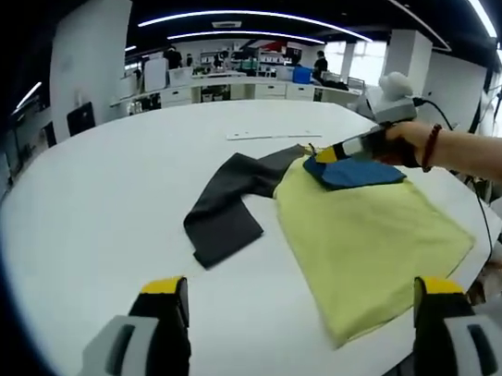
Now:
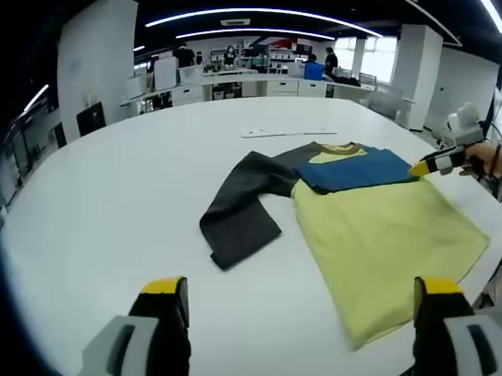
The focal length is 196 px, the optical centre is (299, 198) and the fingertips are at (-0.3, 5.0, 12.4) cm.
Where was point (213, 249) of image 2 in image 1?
[196, 247]
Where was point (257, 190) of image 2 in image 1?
[240, 191]
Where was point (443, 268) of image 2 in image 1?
[425, 268]
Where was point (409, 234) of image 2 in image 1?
[391, 234]
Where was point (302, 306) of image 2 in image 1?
[284, 304]
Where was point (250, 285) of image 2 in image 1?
[232, 283]
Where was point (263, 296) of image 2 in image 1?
[245, 294]
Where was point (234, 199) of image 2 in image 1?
[218, 199]
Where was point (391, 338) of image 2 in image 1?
[373, 337]
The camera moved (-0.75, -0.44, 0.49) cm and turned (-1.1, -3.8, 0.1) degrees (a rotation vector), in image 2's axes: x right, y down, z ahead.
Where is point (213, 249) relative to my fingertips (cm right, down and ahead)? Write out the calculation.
Match in image 1: (196, 247)
Lens distortion: too large to triangulate
Depth by eye ≈ 22.2 cm
Right of the camera ≈ -10.7 cm
Down from the camera ≈ 6.3 cm
Offset = (right, down, depth) − fingertips = (-10.7, 6.3, 22.2) − (-0.3, 5.0, 12.4) = (-10.4, 1.3, 9.8) cm
Would closing now pinch that exact spot? no
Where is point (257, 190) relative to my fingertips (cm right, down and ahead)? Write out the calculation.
Match in image 1: (240, 191)
Lens distortion: small
Corrected for the turn = (240, 191) rotated by (1.1, 3.8, -0.1) degrees = (254, 187)
Parallax in x = 254 − 257 = -3 px, too small to triangulate
Depth by eye ≈ 31.0 cm
Right of the camera ≈ -6.8 cm
Down from the camera ≈ -1.3 cm
Offset = (right, down, depth) − fingertips = (-6.8, -1.3, 31.0) − (-0.3, 5.0, 12.4) = (-6.5, -6.3, 18.6) cm
Would closing now pinch that exact spot? no
